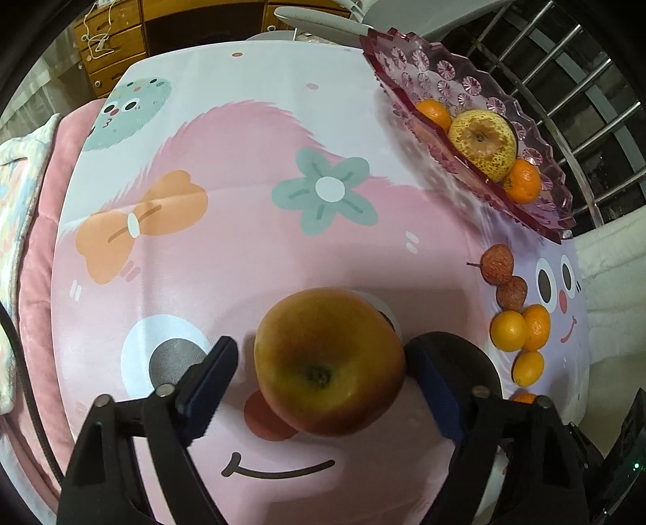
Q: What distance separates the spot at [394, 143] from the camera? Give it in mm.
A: Maybe 195 mm.
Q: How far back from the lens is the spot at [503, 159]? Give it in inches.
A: About 5.9 in.
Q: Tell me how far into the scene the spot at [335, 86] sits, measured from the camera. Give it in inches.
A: Close to 8.0 in.
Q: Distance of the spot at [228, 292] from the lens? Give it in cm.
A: The spot at [228, 292] sits about 13.5 cm away.
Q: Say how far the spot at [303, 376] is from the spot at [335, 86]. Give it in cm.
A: Estimated: 26.0 cm.
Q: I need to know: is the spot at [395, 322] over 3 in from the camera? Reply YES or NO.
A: YES.
